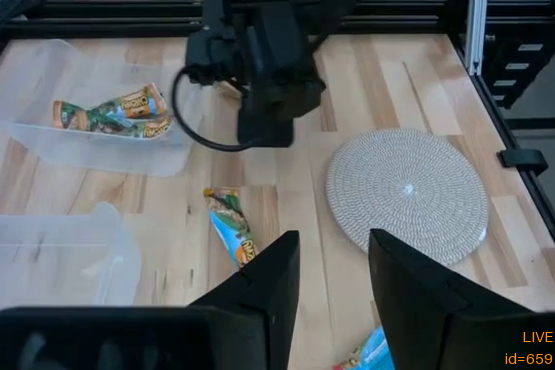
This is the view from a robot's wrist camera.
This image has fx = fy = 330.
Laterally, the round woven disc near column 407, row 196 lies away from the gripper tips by 0.110m to the right.
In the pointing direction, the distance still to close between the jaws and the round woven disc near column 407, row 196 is 0.279m.
